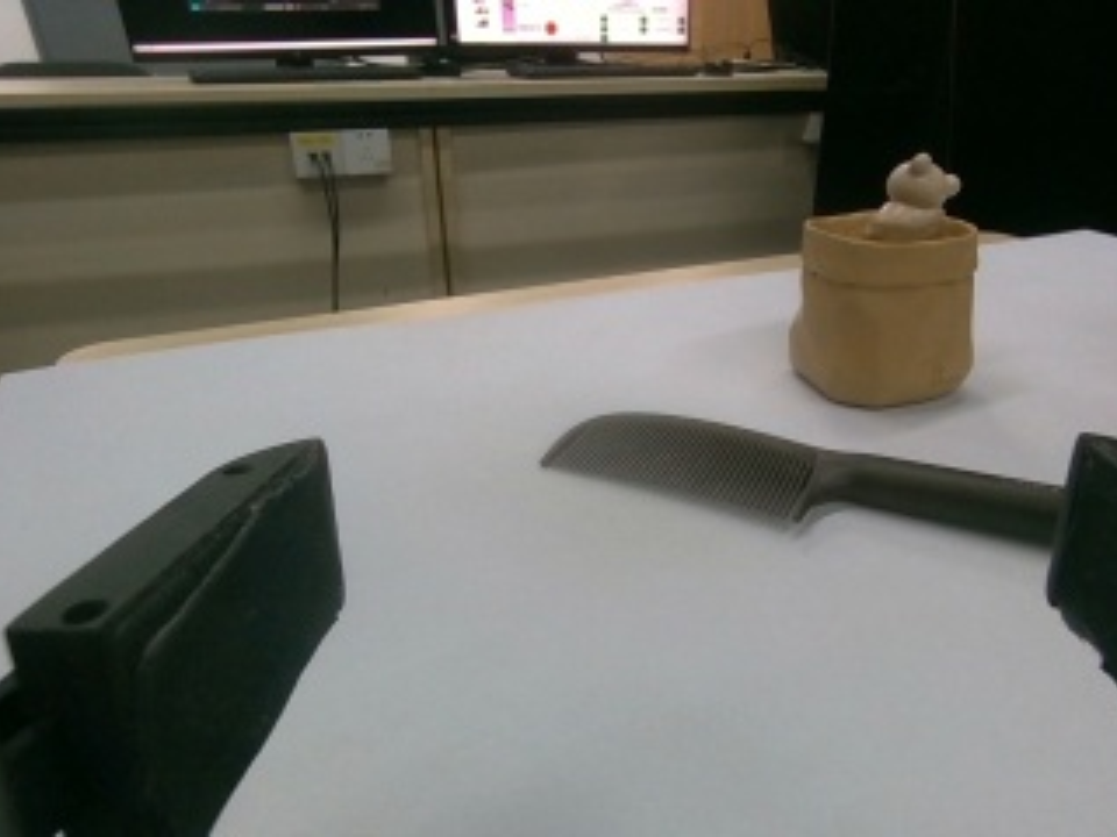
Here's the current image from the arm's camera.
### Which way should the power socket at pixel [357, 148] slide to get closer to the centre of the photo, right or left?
right

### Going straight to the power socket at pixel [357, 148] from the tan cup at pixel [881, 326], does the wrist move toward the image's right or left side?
left

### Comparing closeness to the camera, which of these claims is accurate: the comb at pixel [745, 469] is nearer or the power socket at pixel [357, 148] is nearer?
the comb is nearer

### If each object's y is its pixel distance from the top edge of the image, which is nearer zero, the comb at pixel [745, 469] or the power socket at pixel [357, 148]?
the power socket

